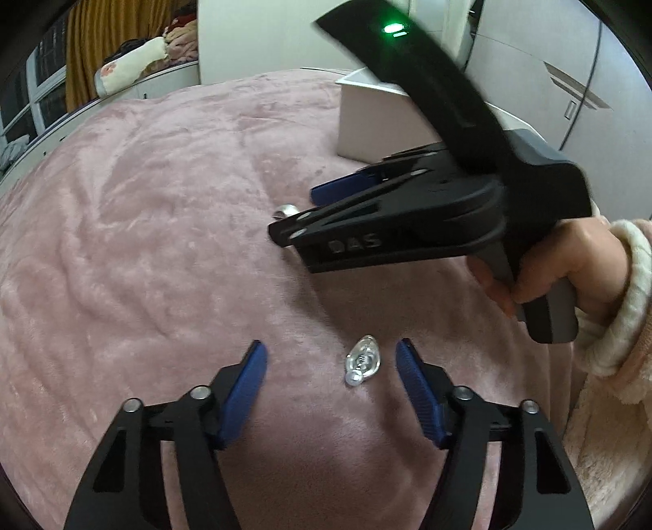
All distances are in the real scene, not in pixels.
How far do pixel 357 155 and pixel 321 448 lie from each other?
0.924 feet

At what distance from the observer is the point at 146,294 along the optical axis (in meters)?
0.119

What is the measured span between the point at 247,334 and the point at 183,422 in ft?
0.224

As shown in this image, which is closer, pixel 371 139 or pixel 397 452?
pixel 397 452

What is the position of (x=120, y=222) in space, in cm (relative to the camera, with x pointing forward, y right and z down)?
(14.5, -16.6, -4.7)

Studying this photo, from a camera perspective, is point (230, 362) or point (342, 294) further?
point (342, 294)

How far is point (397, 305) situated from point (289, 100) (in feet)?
1.353

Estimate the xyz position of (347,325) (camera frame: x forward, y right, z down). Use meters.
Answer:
(0.146, 0.011, 0.027)

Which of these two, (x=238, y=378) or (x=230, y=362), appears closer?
(x=238, y=378)

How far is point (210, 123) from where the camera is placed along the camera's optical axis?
0.907ft

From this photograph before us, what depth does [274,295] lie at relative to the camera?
0.474 ft

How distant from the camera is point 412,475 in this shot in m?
0.099

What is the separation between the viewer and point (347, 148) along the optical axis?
0.853ft

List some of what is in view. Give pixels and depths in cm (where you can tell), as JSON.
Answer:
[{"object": "clear teardrop earring", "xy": [362, 359]}, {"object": "white box", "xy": [366, 118], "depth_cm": 22.0}]

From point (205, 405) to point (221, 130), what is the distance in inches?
12.99

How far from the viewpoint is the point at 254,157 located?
0.778ft

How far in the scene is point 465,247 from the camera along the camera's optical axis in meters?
0.069

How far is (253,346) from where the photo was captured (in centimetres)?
10.7
